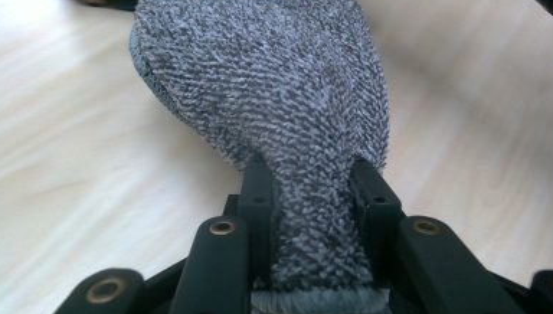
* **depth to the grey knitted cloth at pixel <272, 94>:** 7.8 cm
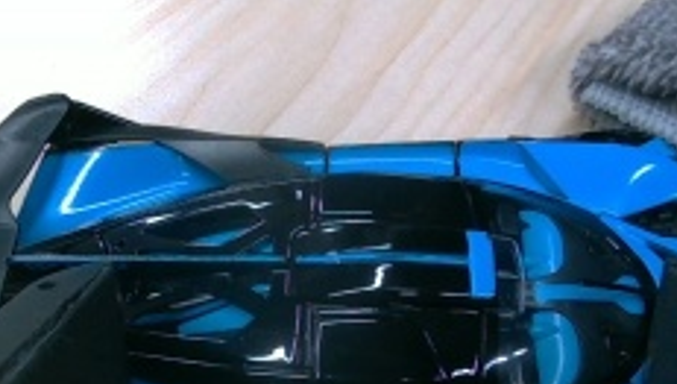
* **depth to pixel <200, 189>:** 9.5 cm
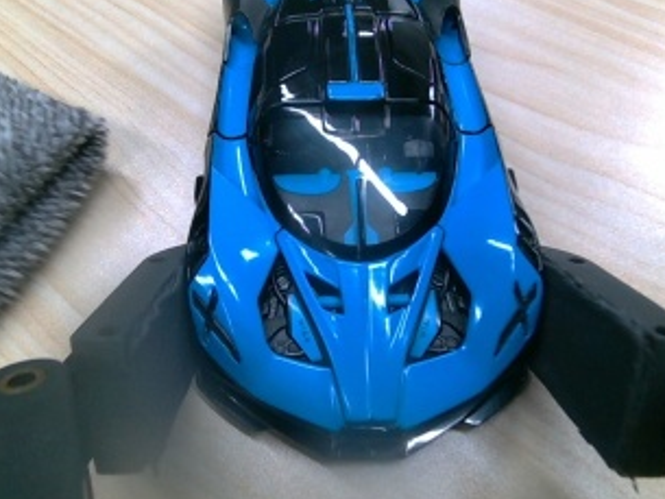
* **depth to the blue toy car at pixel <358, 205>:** 8.2 cm
